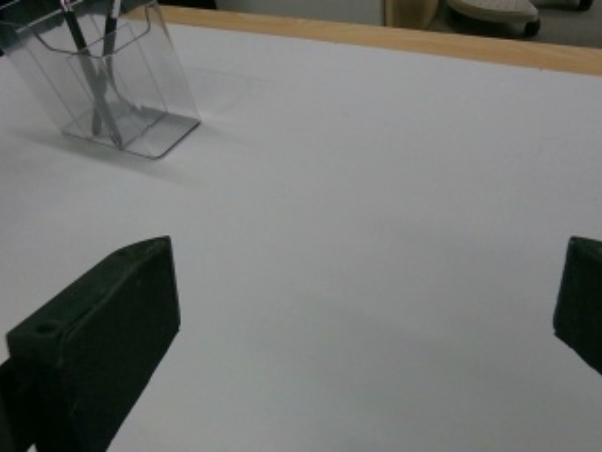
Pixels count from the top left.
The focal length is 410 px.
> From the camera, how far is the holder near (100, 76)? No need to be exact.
28 centimetres.
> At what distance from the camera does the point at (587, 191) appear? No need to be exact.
24 centimetres.
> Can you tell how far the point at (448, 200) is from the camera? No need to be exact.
26 centimetres.
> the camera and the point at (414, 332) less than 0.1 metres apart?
No.
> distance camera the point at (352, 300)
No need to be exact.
22 centimetres.
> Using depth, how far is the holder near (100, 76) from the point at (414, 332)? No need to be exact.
26 centimetres.
